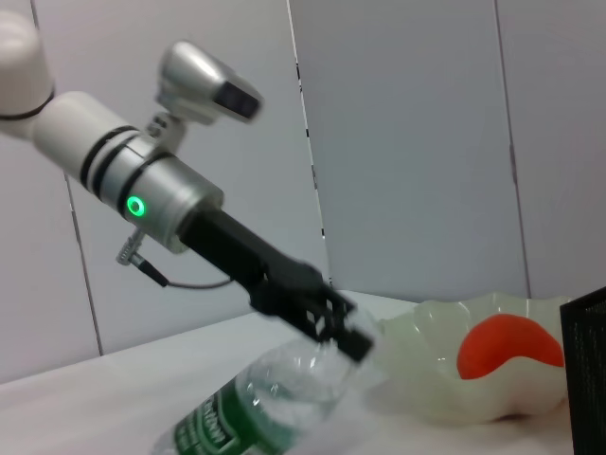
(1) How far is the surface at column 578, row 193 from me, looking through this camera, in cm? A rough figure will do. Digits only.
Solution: 64
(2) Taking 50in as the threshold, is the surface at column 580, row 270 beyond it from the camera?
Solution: no
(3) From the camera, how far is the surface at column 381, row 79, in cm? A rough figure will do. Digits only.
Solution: 85
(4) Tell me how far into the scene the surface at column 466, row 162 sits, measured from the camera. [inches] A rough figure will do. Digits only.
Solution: 30
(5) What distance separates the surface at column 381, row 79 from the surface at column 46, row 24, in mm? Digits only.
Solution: 471
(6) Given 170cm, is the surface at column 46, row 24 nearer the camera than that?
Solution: yes
